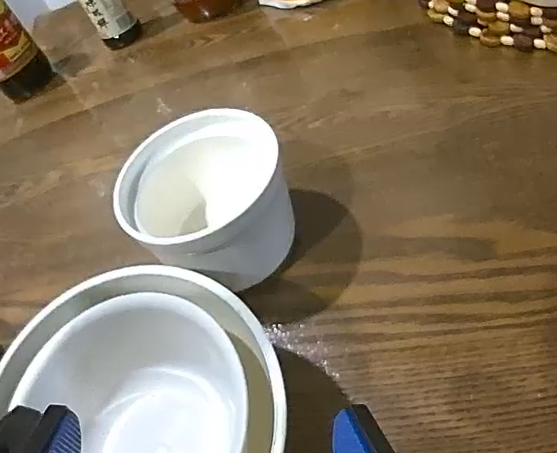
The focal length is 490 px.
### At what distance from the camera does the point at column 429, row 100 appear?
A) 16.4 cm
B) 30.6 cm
B) 30.6 cm

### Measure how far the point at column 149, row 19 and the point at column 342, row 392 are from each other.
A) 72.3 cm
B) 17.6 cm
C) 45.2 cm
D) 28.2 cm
C) 45.2 cm

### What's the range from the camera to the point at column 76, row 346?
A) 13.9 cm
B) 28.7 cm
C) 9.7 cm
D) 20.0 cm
D) 20.0 cm

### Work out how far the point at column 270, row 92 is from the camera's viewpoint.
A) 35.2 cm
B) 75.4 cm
A) 35.2 cm

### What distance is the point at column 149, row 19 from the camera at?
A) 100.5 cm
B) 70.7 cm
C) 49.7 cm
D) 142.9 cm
C) 49.7 cm

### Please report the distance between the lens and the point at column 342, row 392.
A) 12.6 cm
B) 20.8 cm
B) 20.8 cm

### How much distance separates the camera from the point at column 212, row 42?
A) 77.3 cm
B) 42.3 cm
B) 42.3 cm

